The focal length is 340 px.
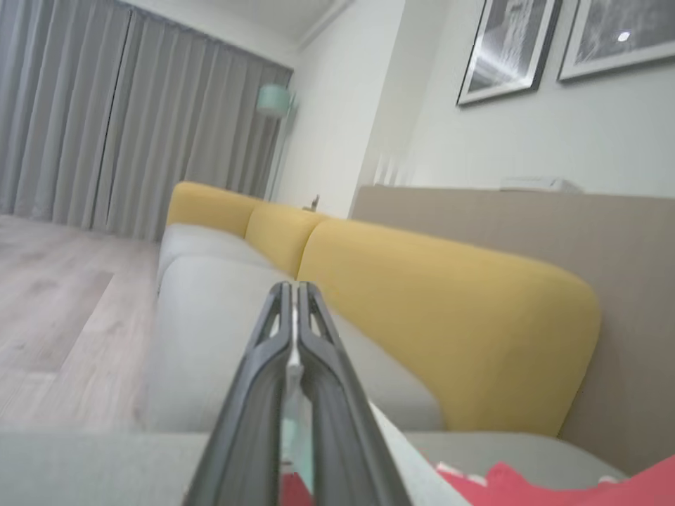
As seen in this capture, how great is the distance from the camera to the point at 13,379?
80.8 centimetres

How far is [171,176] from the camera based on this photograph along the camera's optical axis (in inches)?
126.06

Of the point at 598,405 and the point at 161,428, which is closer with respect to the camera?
the point at 161,428

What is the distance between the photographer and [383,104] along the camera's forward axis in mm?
1956

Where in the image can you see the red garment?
[652, 478]

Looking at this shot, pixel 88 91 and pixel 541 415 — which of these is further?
pixel 88 91

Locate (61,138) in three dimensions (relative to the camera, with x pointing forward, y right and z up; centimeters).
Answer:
(271.3, -240.5, 101.3)

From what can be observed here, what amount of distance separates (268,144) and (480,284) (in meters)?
3.239

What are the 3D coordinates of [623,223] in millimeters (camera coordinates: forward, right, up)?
(870, 667, 69)

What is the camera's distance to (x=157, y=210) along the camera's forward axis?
10.482ft

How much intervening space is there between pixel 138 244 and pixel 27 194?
41.08 inches

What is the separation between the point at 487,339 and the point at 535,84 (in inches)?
46.76

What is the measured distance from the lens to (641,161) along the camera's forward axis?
3.631ft

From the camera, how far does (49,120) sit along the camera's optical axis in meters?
2.643

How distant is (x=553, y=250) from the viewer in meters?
0.997

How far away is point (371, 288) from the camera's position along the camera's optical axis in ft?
3.743

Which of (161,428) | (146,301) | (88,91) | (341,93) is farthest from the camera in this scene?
(88,91)

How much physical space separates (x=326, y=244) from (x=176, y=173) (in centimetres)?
241.7
